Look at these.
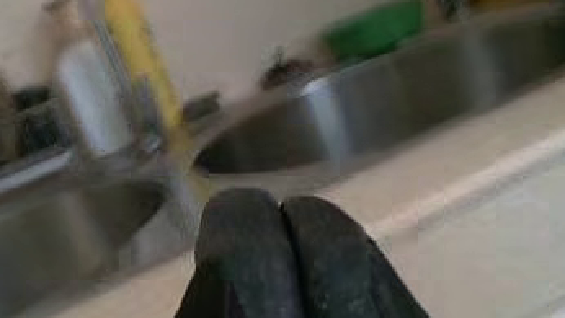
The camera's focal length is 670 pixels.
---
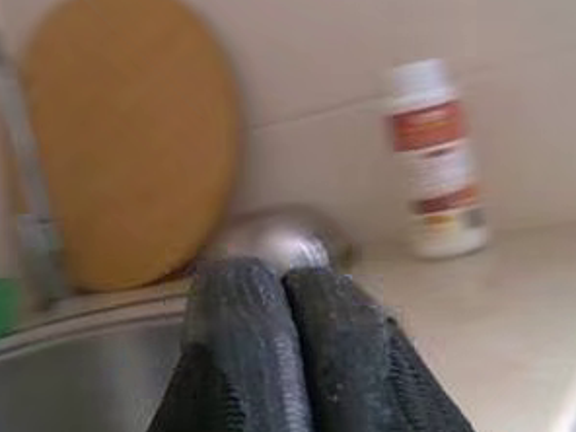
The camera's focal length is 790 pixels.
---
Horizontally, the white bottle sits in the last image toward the right.
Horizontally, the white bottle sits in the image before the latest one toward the left.
